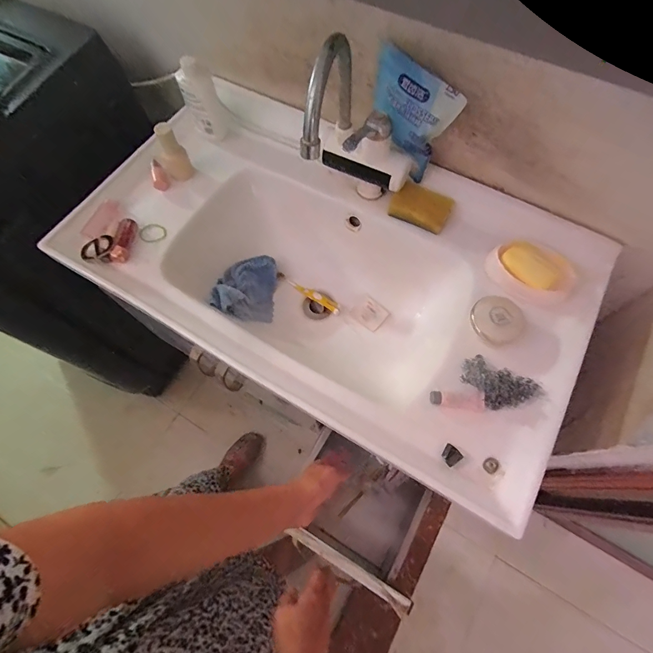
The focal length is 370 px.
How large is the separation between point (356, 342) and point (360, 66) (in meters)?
0.454

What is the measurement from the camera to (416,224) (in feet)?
2.054

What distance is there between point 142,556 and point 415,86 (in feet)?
2.056

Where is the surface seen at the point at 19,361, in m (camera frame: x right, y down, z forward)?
(-1.093, 0.124, 1.312)

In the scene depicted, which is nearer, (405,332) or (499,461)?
(499,461)

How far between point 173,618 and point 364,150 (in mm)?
687

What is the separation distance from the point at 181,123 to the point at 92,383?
3.429 ft

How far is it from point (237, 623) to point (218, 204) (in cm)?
67.2

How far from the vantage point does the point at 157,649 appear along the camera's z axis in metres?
0.387

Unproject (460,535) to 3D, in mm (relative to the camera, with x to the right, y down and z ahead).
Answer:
(400, 627, 1103)

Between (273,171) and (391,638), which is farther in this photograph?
(391,638)

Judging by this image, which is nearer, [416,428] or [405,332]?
[416,428]

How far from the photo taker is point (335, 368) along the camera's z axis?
0.661 meters

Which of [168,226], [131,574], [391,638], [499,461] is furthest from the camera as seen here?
[391,638]

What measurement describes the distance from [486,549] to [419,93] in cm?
120.9

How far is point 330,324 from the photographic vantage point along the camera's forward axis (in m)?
0.706

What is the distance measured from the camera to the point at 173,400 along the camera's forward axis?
53.29 inches

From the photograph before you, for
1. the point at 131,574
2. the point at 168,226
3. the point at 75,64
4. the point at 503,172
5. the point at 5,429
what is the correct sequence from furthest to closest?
1. the point at 5,429
2. the point at 75,64
3. the point at 168,226
4. the point at 503,172
5. the point at 131,574

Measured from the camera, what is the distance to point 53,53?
0.652m

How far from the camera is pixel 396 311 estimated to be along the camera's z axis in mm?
671

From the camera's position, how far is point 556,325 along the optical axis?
527mm

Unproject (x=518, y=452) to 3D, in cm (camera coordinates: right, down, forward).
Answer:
(24.8, 16.2, 47.5)

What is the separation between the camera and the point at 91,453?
139.0 cm
